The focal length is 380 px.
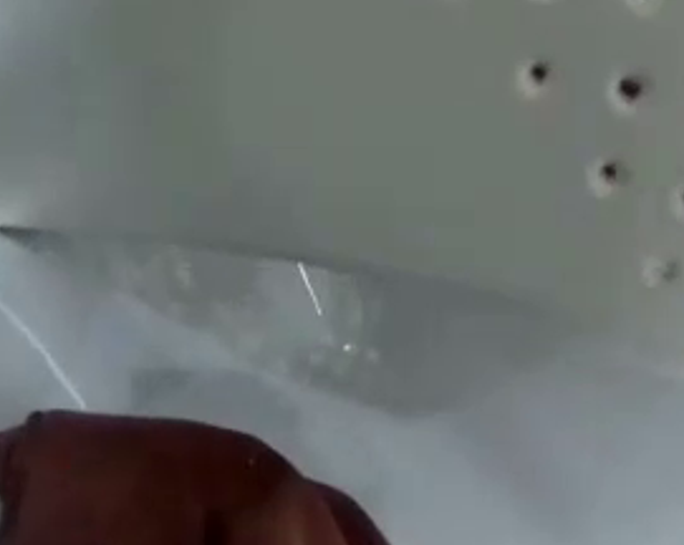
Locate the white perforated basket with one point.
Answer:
[488,46]

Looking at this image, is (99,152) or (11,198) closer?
(99,152)

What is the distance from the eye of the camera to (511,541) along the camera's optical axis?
135 mm

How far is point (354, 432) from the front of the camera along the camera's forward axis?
0.181 meters

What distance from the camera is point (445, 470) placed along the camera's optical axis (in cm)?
16.3

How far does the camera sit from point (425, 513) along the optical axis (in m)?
0.147

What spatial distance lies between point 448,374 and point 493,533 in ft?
0.236

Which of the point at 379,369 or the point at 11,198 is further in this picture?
the point at 379,369

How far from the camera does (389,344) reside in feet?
0.646

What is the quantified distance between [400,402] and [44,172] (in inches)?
7.21

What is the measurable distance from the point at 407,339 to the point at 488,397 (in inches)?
1.86

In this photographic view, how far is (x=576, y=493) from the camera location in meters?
0.126

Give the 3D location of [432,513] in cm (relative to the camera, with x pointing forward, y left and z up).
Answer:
(14.7, -4.5, -10.0)

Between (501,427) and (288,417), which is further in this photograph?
(288,417)

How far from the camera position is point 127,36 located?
65 mm

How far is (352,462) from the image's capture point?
16.8cm

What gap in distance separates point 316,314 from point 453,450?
0.098m

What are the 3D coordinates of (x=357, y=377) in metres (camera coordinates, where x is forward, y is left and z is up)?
(0.204, -0.009, -0.055)
